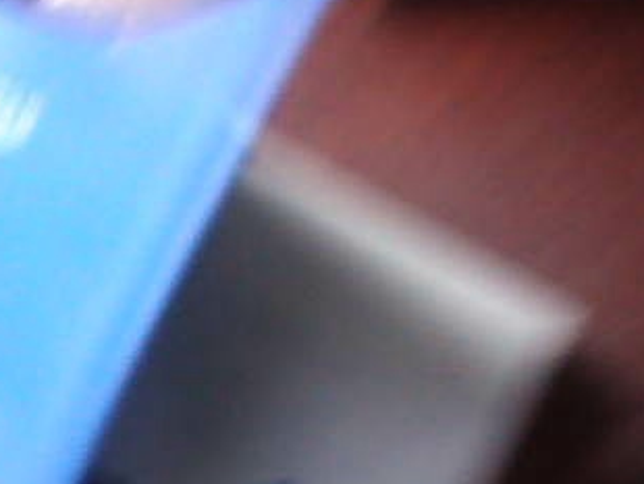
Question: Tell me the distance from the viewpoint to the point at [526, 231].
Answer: Approximately 0.194 m.

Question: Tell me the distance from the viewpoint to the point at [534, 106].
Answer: Approximately 0.203 m.

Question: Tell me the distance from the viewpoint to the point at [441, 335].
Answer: Approximately 0.191 m.

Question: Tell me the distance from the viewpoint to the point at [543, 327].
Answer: Approximately 0.186 m.

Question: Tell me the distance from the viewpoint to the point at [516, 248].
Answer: Approximately 0.193 m.

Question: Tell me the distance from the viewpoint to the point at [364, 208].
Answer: Approximately 0.207 m.

